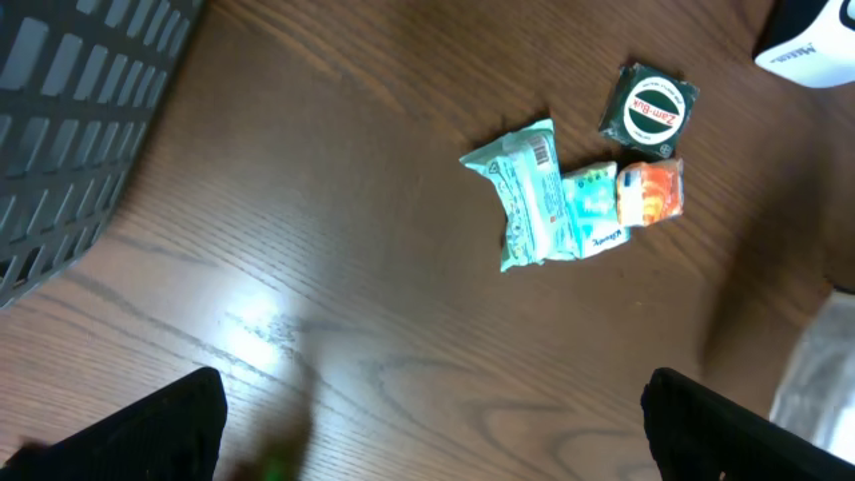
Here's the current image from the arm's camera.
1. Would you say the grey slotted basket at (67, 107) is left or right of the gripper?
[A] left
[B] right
[A] left
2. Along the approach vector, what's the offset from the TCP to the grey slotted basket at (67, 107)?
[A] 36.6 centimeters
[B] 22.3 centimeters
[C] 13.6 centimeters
[C] 13.6 centimeters
